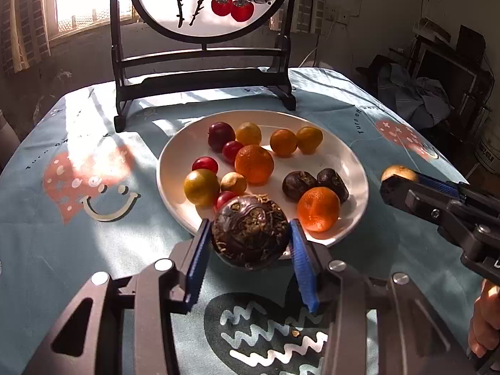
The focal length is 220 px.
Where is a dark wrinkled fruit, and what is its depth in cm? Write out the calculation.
Position in the image: (250, 228)
Opposite edges: (213, 238), (289, 226)
Size in pixels = sqrt((289 - 213)**2 + (238 - 226)**2) = 77 px
True size ~ 4.0 cm
Depth = focal length * true size / size in pixels = 220 * 4.0 / 77 = 11.4 cm
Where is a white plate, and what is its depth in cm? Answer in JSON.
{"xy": [188, 144], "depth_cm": 29.3}
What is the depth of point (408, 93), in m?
0.868
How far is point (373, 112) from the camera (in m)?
0.449
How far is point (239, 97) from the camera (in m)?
0.453
